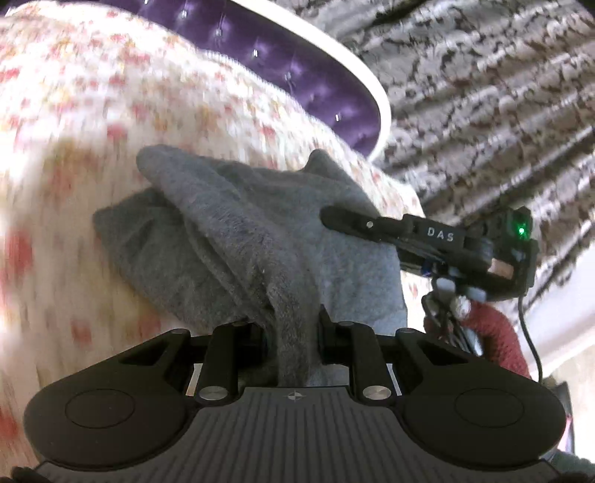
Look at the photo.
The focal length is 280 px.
the floral bedspread @ <74, 112> distance from viewpoint: 16.3 centimeters
lens-to-pixel <492, 91> distance: 54.0 centimeters
camera-nearest of pixel <483, 391> and pixel <150, 291>: pixel <483, 391>
lens-to-pixel <477, 148> distance: 71.1 centimeters
Distance (pixel <483, 391>, the floral bedspread @ <74, 112>): 30.8 centimeters
pixel <240, 99> vs pixel <412, 46> farther: pixel <412, 46>
est. distance pixel <477, 148> to pixel <150, 291>: 94.9 centimeters
